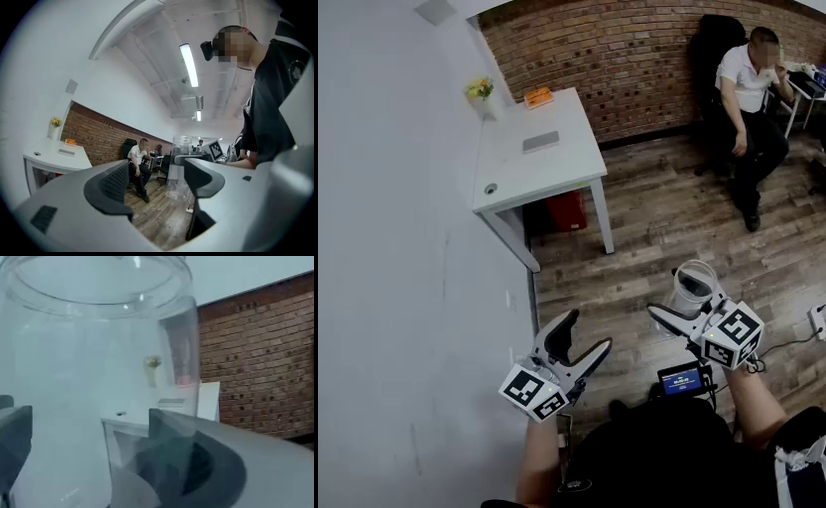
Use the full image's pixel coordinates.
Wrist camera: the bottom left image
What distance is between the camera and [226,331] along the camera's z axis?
1.47 meters

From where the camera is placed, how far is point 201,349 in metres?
1.59

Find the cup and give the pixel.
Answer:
[92,362]

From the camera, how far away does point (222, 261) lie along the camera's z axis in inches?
46.63

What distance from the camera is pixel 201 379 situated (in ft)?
5.47

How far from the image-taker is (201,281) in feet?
4.25

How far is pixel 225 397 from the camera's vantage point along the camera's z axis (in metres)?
1.62
